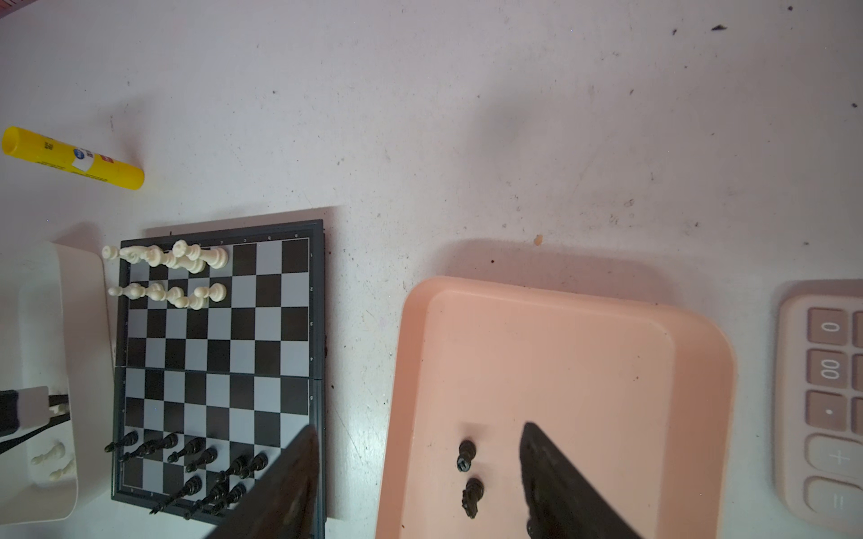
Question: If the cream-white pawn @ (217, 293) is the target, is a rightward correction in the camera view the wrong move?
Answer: yes

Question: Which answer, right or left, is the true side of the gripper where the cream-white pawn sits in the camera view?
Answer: left

